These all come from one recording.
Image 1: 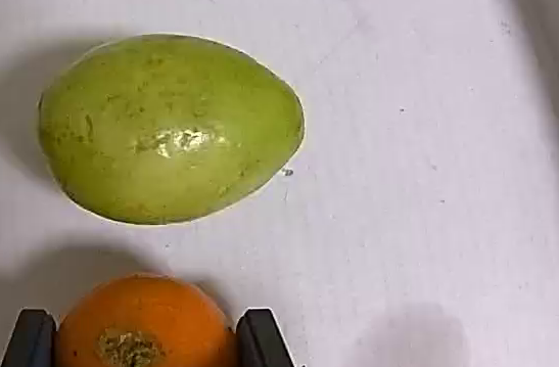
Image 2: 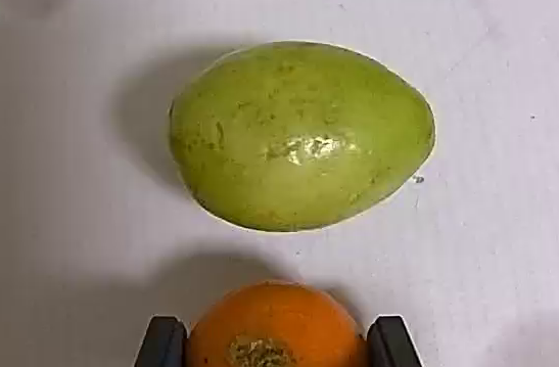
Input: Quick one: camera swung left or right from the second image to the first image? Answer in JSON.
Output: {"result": "right"}
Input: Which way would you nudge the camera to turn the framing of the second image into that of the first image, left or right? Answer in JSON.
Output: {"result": "right"}
